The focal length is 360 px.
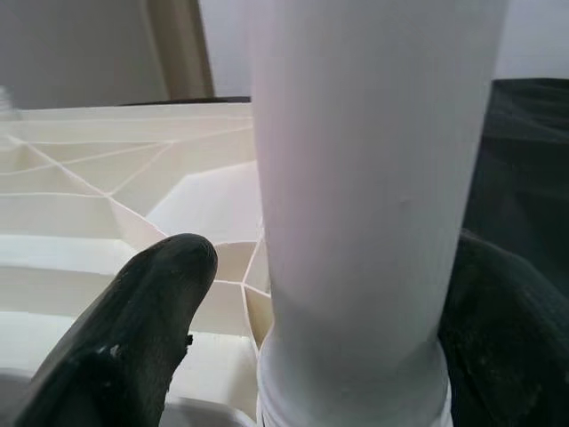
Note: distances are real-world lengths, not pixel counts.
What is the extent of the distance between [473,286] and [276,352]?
0.042 meters

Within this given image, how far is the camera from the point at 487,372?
6.5cm

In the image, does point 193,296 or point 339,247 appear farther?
point 193,296

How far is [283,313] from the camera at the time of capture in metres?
0.068

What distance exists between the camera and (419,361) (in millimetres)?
66

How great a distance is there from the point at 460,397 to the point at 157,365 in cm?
5.9

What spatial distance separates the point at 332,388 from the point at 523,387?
0.103ft

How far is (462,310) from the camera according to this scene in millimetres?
71

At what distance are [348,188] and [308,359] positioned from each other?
0.034 meters

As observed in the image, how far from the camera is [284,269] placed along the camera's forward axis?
0.063m

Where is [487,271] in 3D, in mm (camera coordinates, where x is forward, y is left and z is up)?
(68, -39, -12)

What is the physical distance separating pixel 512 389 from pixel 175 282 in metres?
0.064

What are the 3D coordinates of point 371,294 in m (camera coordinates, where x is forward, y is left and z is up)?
(0.057, -0.014, -0.014)

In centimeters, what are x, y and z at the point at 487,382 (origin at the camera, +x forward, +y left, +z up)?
(6.5, -3.7, -3.2)

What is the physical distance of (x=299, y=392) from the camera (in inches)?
2.75

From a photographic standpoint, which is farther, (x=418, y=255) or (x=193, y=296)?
(x=193, y=296)

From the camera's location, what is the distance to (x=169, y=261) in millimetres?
77

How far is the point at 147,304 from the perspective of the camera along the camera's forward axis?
65 mm

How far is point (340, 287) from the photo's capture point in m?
0.057
